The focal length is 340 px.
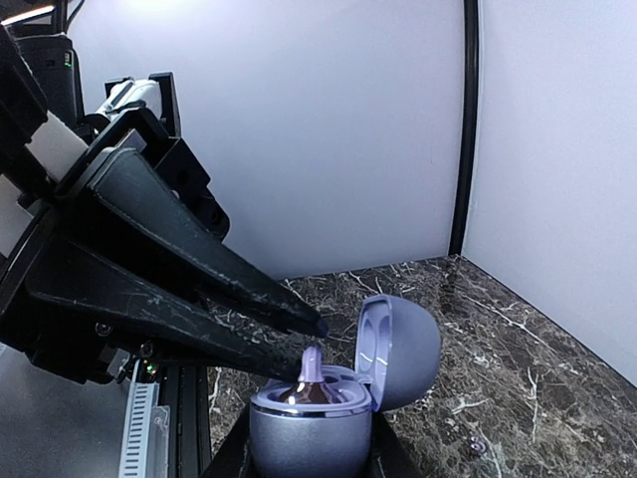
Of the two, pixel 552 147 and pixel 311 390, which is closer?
pixel 311 390

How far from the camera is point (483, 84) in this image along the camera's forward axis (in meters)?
0.79

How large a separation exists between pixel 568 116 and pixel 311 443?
2.589ft

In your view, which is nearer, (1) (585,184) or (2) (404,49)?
(1) (585,184)

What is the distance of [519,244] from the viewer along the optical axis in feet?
2.43

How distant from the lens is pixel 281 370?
7.1 centimetres

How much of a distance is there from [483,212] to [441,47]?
1.542 ft

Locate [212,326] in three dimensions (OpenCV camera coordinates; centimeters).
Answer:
(-2.2, 2.0, 7.3)

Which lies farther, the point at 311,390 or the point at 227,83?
the point at 227,83

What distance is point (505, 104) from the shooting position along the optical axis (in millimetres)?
723

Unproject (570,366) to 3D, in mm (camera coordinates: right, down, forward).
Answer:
(483, 235, 471)

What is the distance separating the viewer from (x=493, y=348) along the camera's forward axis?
552 millimetres

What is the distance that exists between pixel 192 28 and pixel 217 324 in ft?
2.45

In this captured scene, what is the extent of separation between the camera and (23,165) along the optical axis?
0.249ft

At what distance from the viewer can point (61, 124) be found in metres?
0.09

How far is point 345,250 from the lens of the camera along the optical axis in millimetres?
899

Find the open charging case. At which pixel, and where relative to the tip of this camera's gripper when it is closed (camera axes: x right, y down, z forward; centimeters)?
(299,438), offset (-0.2, -1.3, -3.5)

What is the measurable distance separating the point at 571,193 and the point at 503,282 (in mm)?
319
